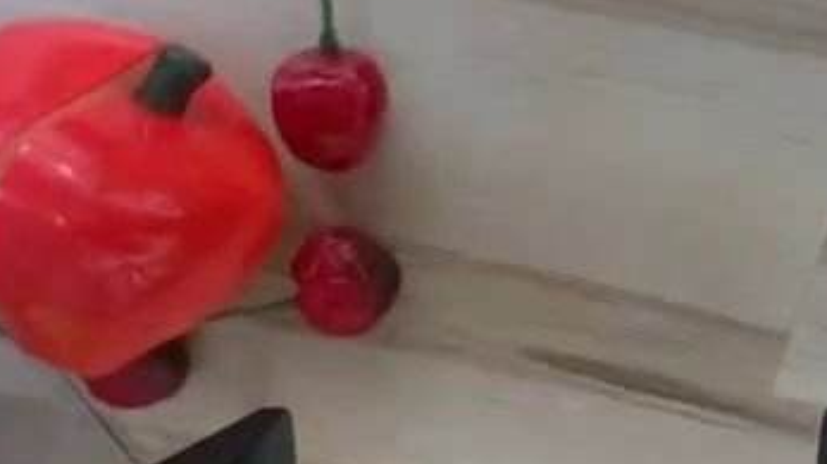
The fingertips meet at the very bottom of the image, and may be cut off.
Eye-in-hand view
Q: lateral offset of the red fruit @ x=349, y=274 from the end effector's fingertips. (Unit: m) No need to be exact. 0.04 meters left, roughly.
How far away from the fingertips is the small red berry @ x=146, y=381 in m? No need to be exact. Something like 0.10 meters.
